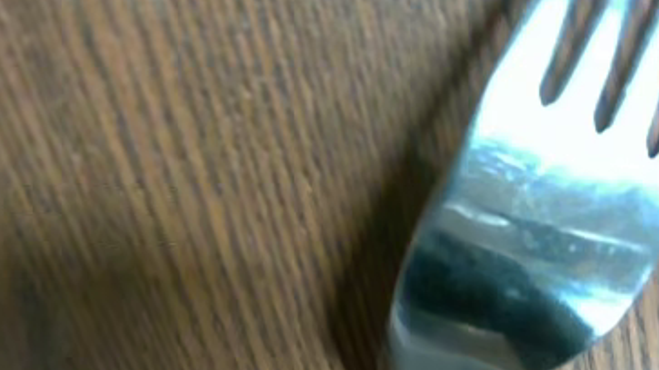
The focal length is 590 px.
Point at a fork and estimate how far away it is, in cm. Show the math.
Position in the image: (550, 216)
Edge pixels: (415, 233), (611, 329)
Span in the image = √((611 - 415)² + (329 - 233)²) = 218 px
Real span ≈ 2.4 cm
Distance from the camera = focal length × real span / span in the image = 590 × 2.4 / 218 = 6.5 cm
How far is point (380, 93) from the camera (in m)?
0.07
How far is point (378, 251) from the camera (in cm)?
8.1
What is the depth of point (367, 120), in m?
0.07
